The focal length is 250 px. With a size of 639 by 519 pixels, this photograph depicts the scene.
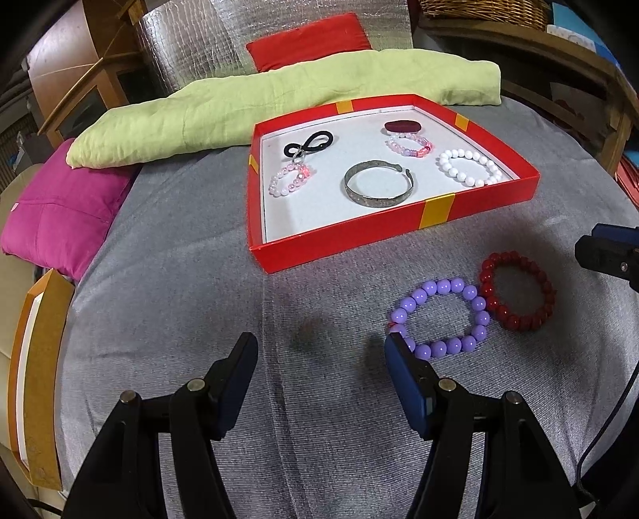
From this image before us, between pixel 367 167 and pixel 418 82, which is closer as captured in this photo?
pixel 367 167

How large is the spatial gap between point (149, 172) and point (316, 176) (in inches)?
14.07

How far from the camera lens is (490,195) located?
0.153 metres

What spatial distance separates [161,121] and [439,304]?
436 millimetres

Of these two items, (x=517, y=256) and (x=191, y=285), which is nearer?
(x=517, y=256)

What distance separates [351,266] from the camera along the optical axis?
0.549 ft

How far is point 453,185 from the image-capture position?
0.618 ft

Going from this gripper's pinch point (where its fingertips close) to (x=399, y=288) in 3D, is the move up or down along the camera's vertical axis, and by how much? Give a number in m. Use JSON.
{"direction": "up", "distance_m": 0.026}

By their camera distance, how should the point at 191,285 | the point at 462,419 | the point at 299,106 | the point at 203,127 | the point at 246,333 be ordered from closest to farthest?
the point at 462,419, the point at 246,333, the point at 191,285, the point at 203,127, the point at 299,106

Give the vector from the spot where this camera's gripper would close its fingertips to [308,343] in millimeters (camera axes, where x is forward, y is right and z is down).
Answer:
(11, -6, 7)

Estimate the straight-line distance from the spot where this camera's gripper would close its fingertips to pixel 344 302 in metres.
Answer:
0.032

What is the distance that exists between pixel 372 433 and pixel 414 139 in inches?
11.45

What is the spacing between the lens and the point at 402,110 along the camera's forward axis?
31.4 cm

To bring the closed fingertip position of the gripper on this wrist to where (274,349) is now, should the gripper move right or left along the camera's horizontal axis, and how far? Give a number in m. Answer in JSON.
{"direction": "left", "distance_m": 0.027}

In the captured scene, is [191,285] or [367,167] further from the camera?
[367,167]

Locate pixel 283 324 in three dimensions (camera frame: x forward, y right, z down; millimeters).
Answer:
(153, -23, 32)

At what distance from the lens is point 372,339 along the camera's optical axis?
0.135 metres

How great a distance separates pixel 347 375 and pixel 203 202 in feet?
0.823

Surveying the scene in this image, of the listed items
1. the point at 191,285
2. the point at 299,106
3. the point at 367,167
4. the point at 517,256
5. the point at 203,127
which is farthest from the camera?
the point at 299,106

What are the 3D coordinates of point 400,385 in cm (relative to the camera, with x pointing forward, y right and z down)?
(9.2, 3.4, 4.7)

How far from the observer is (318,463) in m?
0.101

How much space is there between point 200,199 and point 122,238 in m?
0.141

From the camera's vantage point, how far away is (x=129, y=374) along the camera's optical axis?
0.150 metres

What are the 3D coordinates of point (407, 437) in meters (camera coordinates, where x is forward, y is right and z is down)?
(0.101, 0.046, 0.085)

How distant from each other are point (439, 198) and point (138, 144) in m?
0.431

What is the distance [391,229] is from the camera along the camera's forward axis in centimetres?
16.7

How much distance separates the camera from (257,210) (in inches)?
8.01
